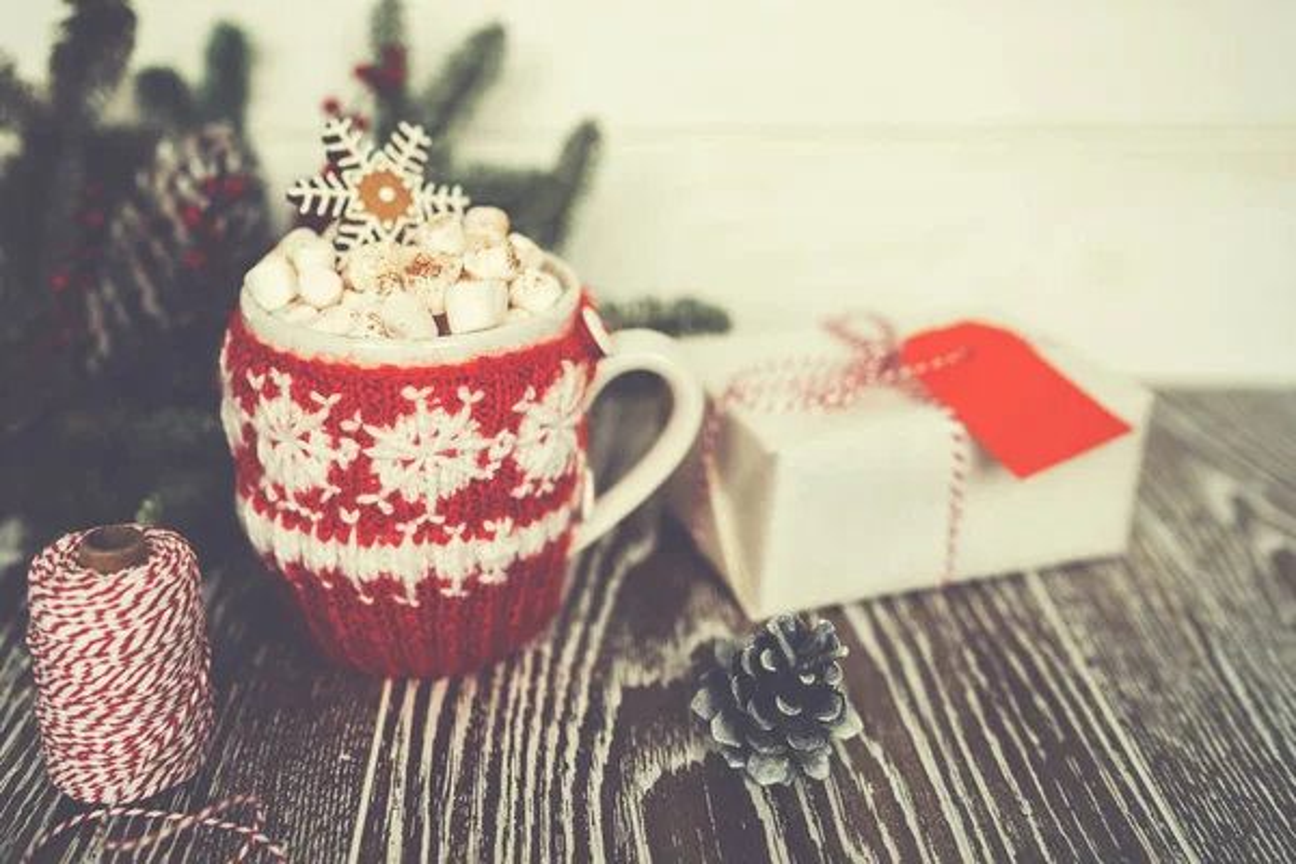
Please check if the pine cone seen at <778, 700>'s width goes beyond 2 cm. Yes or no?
Yes.

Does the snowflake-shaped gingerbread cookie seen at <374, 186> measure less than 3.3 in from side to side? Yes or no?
Yes.

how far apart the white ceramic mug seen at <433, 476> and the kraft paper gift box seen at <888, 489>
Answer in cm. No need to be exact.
14 cm.

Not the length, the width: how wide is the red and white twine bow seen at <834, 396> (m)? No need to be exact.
0.07 m.

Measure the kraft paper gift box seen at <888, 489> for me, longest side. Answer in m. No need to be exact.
0.14 m.

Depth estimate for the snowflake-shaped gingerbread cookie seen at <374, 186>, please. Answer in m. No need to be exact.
0.45 m.

